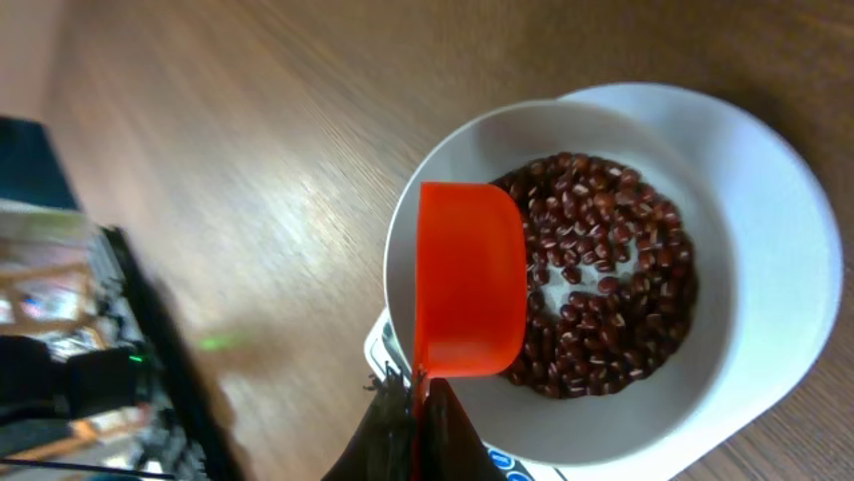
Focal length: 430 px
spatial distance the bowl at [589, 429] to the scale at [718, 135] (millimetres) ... 112
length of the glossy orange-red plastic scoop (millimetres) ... 50
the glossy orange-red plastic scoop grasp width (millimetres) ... 27
